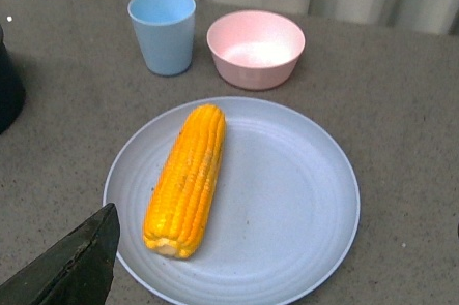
On which side, left or right, of the fingers is the corn?

Left

In the direction the fingers point, how far is the corn ahead of the jaws?

20.2 centimetres

Distance of the plate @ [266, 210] from the gripper fingertips?

28.7 centimetres

